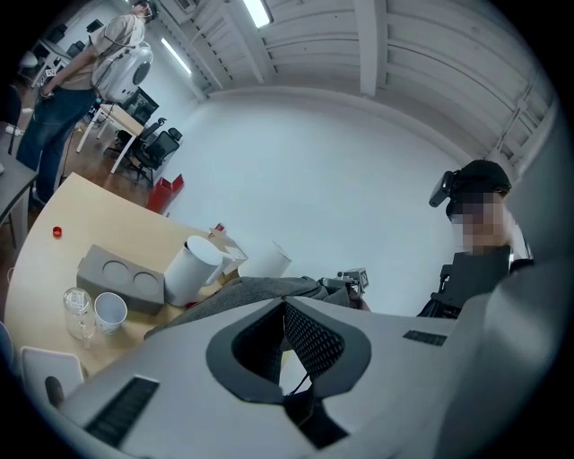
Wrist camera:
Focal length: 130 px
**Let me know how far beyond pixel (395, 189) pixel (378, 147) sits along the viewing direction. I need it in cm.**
around 11.9 centimeters

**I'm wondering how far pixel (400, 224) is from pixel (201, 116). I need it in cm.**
around 372.2 centimeters

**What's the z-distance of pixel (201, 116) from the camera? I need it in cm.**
around 217.7 centimeters

